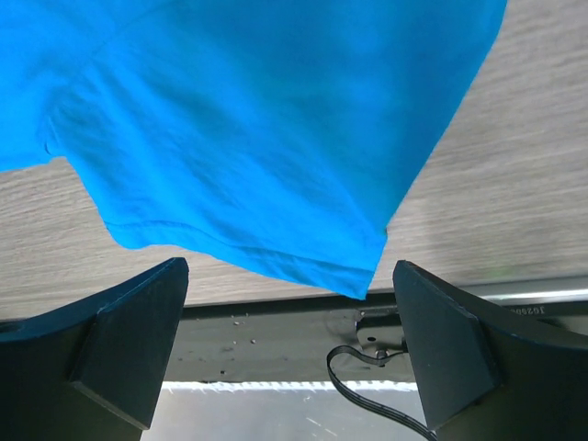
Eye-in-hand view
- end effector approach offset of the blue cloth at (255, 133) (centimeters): 5.4
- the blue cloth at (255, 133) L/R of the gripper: left
